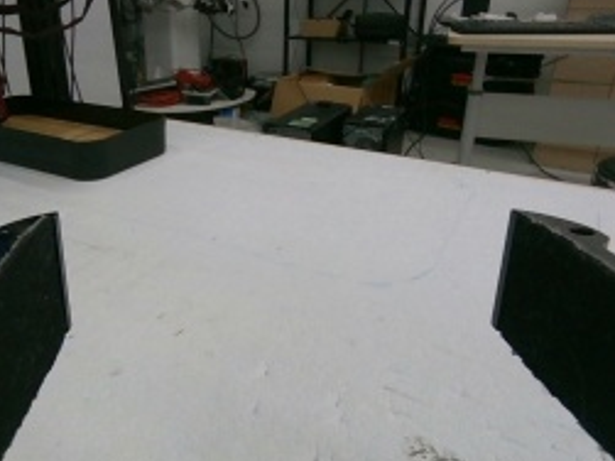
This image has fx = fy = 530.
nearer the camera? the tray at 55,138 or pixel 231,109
tray at 55,138
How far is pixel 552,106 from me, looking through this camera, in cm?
176.3
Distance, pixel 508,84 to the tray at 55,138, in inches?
103.2
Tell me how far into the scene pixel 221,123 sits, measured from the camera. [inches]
115.2
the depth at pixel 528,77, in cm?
259.5
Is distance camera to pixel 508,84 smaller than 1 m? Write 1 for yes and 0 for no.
0
